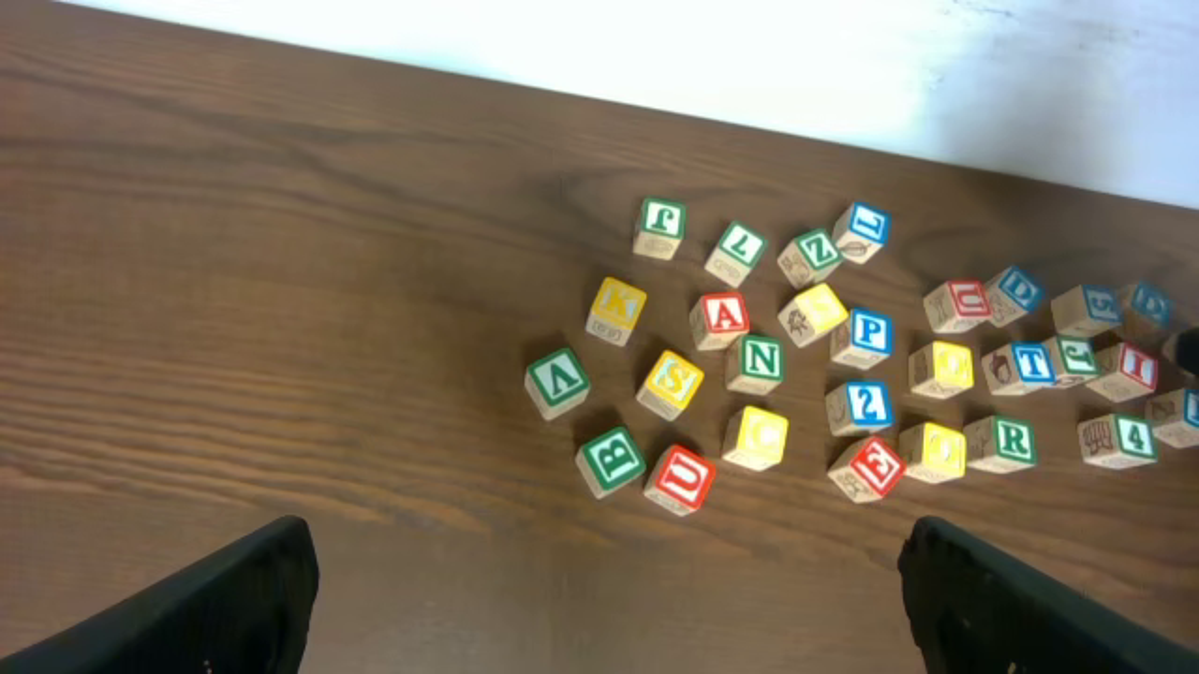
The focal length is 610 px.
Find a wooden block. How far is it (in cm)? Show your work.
Position in the image: (684, 474)
Edge pixels: (665, 508), (696, 455)
Size in the image = sqrt((696 - 665)**2 + (508 - 455)**2) = 61 px
True size ~ 3.7 cm
Depth = focal length * true size / size in the image = 610 * 3.7 / 61 = 37.0 cm
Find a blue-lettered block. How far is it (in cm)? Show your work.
Position in the image: (855, 403)
Edge pixels: (856, 383), (862, 434)
Size in the image = sqrt((862 - 856)**2 + (434 - 383)**2) = 51 px
True size ~ 3.3 cm
Depth = focal length * true size / size in the image = 610 * 3.3 / 51 = 39.5 cm
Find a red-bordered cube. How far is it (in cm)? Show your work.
Position in the image: (718, 315)
Edge pixels: (692, 324), (748, 317)
Size in the image = sqrt((748 - 692)**2 + (324 - 317)**2) = 56 px
True size ~ 3.8 cm
Depth = focal length * true size / size in the image = 610 * 3.8 / 56 = 41.4 cm
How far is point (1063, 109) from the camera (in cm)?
48.3
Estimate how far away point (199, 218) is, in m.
0.411
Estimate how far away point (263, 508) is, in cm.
34.7
